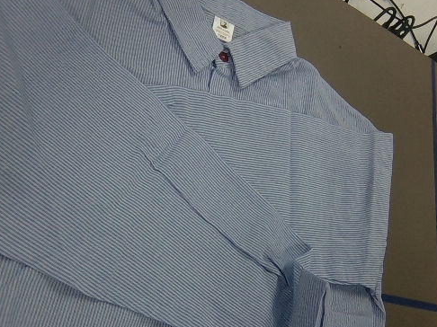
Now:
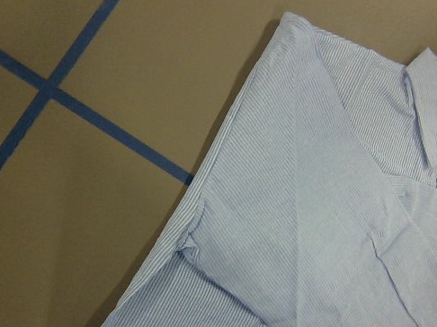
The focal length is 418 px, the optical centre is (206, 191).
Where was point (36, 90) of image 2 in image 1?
out of view
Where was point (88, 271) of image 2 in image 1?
out of view
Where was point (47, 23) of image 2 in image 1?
out of view
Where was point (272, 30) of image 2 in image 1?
out of view
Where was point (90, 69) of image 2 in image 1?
out of view
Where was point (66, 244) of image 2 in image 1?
out of view
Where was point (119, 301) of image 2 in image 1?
out of view
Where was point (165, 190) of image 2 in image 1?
out of view
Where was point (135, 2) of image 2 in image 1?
out of view
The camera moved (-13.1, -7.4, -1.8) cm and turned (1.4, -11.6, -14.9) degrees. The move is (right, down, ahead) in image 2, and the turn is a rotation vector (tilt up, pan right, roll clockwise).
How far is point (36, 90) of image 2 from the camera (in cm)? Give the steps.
Match in image 1: out of view, so can't triangulate
Estimated depth ≈ 31.4 cm
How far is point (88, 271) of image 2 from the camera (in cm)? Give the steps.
Match in image 1: out of view, so can't triangulate
Estimated depth ≈ 31.6 cm
